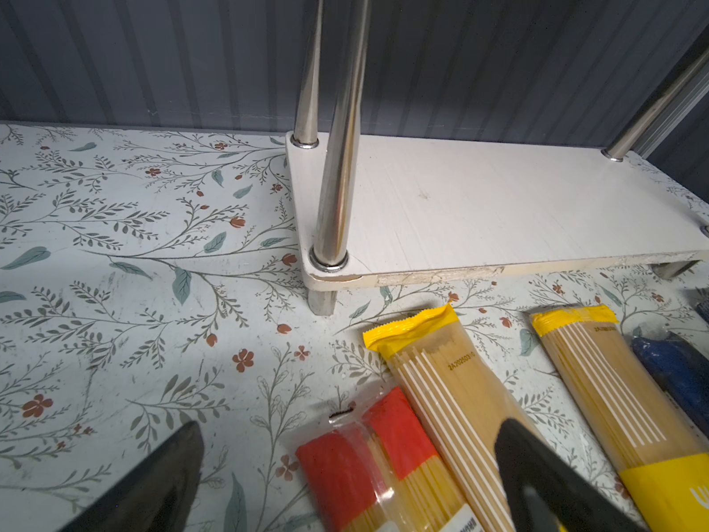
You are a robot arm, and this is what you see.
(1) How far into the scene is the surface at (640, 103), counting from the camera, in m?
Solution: 0.632
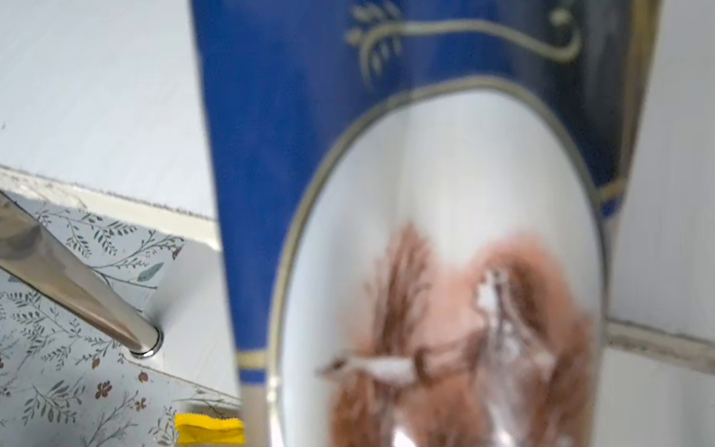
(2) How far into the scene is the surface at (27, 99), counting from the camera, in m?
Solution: 0.223
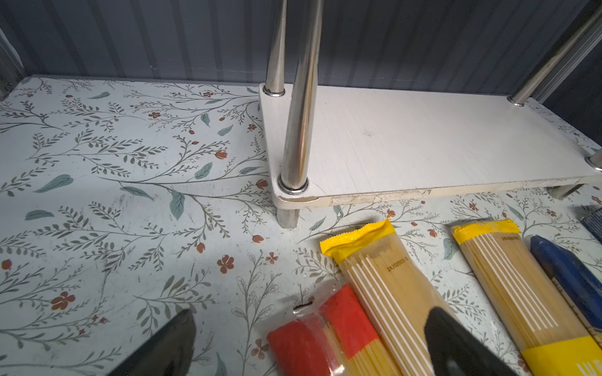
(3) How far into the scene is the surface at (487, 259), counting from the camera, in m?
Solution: 0.256
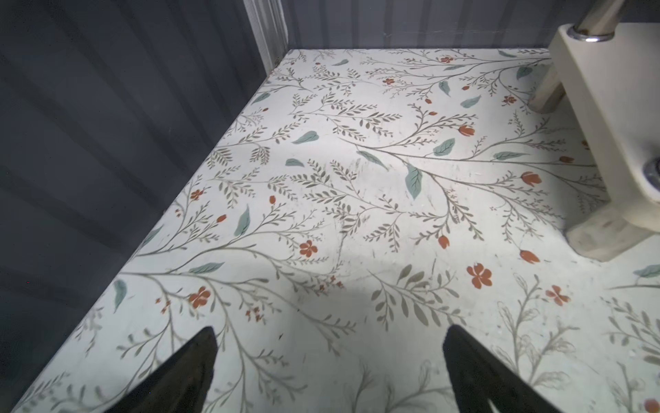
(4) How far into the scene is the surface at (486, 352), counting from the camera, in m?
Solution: 0.078
